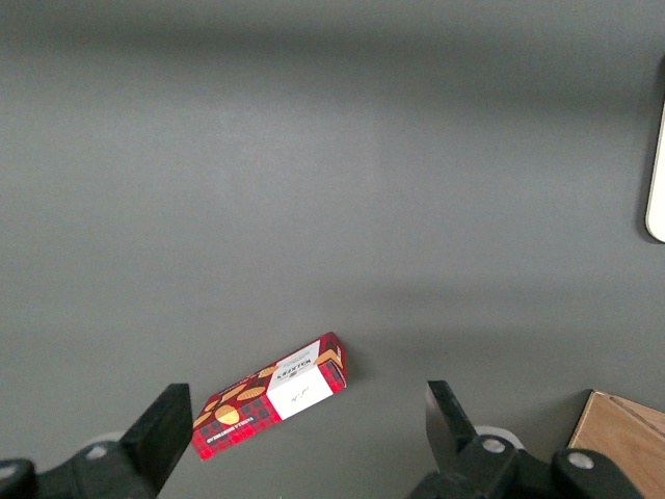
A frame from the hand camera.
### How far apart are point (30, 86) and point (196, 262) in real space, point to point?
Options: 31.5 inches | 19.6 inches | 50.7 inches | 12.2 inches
12.2 inches

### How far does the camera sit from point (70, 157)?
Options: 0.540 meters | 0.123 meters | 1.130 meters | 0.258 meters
0.540 meters

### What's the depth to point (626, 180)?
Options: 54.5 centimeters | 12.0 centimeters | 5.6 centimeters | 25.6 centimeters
54.5 centimeters

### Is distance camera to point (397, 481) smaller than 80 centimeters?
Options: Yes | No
Yes

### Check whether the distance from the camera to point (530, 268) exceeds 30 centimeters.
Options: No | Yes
Yes

